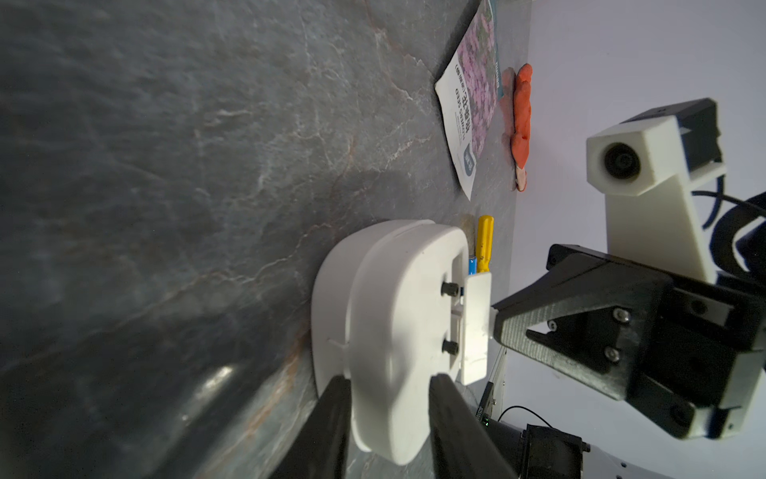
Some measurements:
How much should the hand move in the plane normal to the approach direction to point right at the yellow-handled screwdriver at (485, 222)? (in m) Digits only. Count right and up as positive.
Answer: [0.111, -0.035]
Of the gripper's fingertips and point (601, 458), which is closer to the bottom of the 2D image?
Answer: point (601, 458)
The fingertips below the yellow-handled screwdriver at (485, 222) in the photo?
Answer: yes
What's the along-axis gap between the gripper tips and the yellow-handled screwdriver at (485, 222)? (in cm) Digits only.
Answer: 21.3
